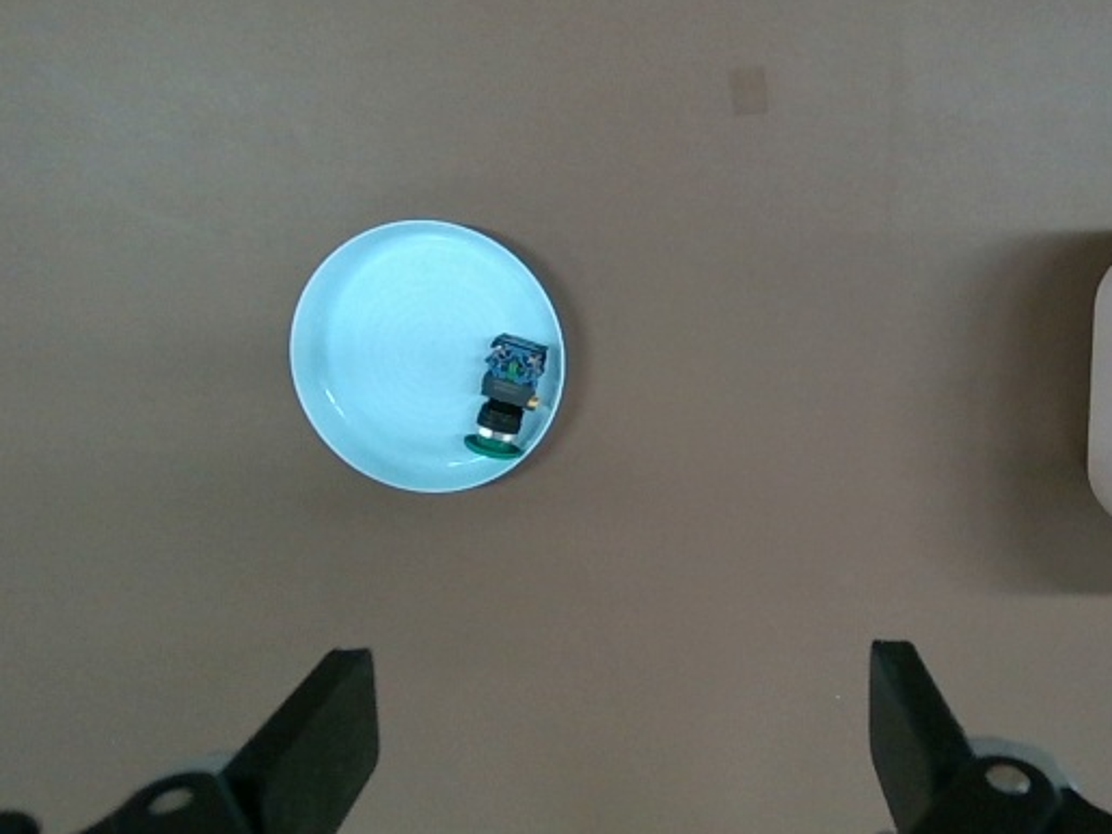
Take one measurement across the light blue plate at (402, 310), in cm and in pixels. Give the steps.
Real size ~ 18.3 cm
Edges: (427, 221), (427, 491)
Size in the image = 491 - 221 = 270 px
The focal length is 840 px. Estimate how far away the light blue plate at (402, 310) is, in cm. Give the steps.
Distance from the camera = focal length * real size / size in the image = 840 * 18.3 / 270 = 56.9 cm
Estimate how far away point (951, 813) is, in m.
0.098
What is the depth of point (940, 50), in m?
0.534
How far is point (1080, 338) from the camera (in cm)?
56.1
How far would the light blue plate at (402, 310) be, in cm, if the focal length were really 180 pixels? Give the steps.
Distance from the camera = focal length * real size / size in the image = 180 * 18.3 / 270 = 12.2 cm
